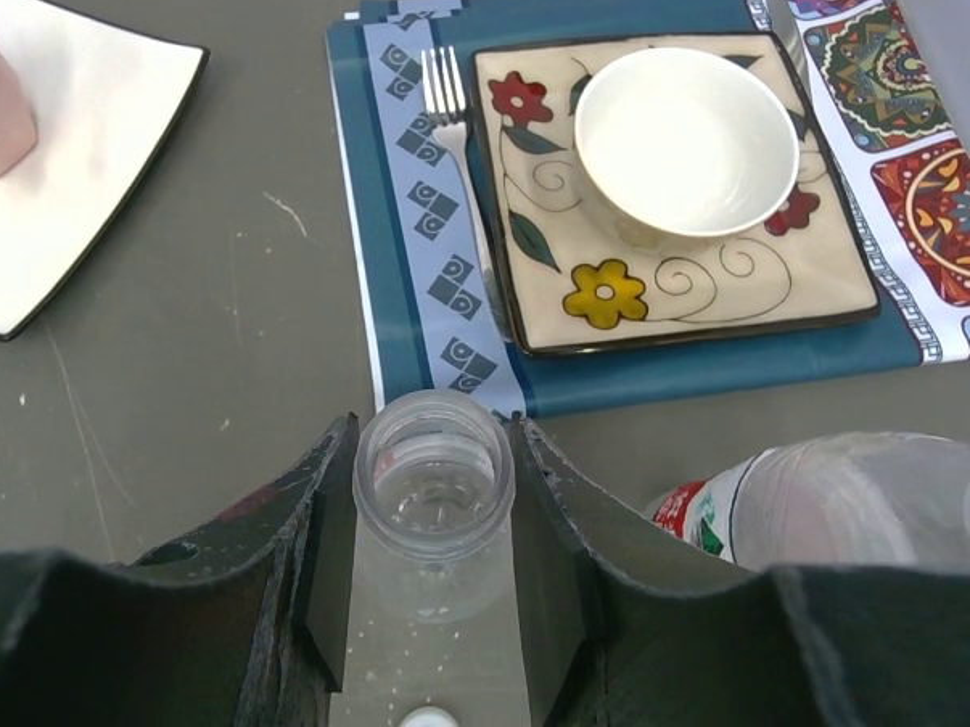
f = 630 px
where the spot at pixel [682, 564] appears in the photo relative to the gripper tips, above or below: Below.
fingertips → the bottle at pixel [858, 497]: 4.5 inches.
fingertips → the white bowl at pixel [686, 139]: 11.1 inches.
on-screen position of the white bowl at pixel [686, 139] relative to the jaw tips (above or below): Above.
